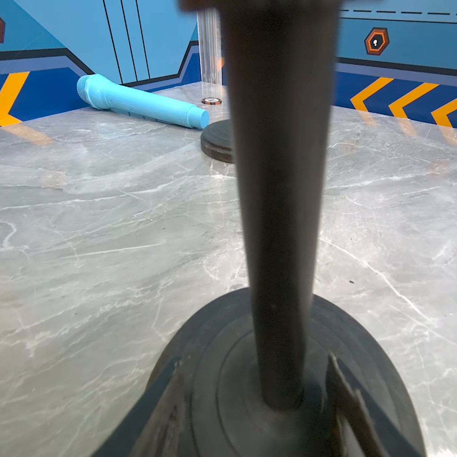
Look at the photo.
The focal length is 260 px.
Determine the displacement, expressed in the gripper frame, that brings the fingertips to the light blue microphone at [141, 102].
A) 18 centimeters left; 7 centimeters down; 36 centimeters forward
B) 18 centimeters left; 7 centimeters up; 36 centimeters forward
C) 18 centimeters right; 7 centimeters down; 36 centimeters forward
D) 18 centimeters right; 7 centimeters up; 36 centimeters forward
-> B
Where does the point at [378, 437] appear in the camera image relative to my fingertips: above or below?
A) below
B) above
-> A
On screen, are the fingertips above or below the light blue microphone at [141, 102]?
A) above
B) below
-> B
